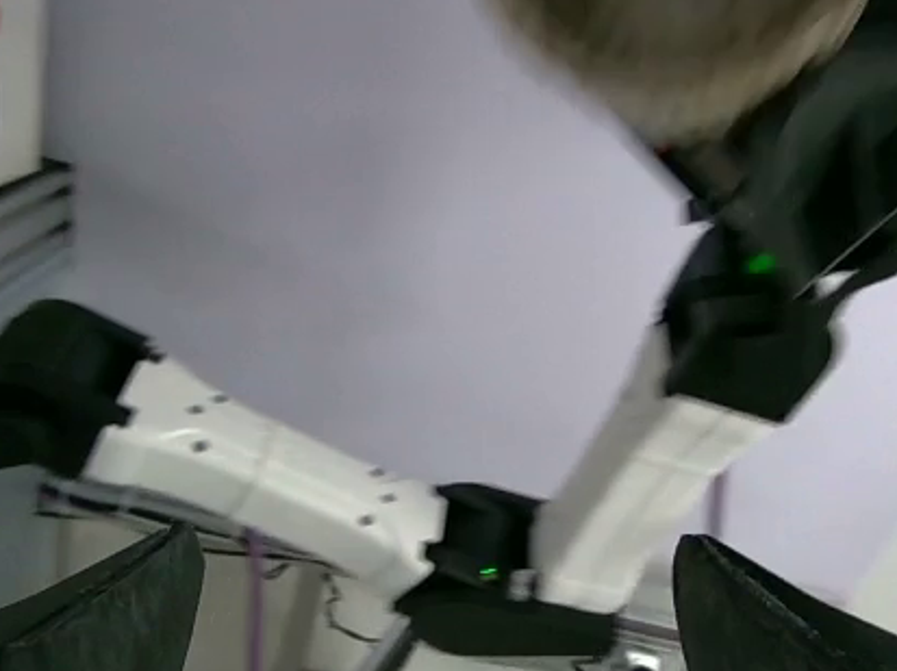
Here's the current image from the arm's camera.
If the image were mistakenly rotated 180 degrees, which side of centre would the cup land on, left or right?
left
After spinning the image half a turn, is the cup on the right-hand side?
no
